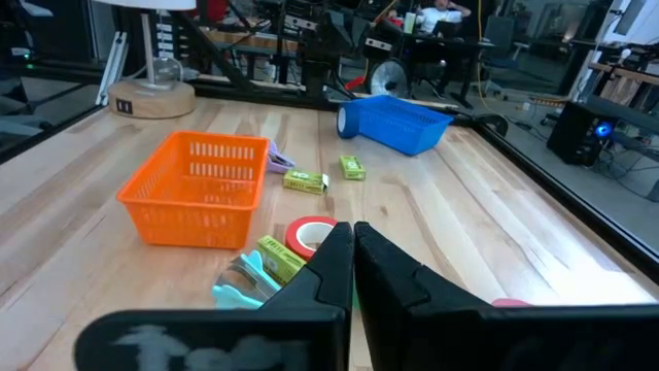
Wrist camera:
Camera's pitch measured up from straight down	60°
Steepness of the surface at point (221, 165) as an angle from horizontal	77°
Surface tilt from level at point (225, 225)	80°
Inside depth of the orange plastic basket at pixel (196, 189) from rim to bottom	0.052 metres
